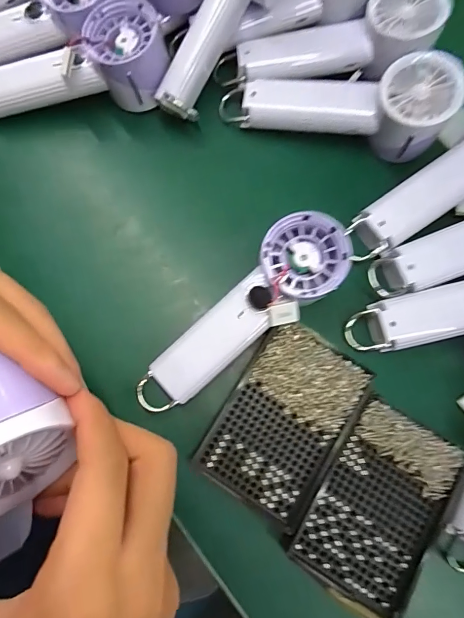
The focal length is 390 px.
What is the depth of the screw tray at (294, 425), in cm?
30.4
